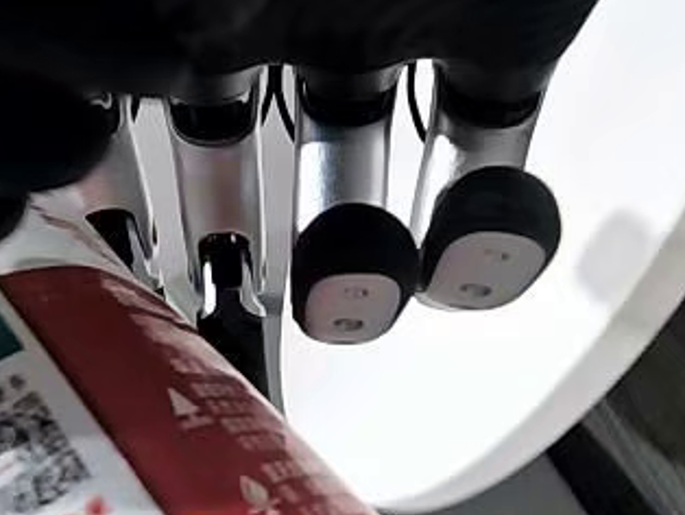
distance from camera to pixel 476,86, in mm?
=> around 103 mm
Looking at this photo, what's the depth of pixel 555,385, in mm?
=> around 277 mm
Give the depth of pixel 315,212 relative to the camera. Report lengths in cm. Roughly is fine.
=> around 12 cm
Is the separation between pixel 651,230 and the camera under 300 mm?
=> yes
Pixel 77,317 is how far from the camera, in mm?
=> around 90 mm
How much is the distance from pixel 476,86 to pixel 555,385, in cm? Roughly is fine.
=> around 20 cm
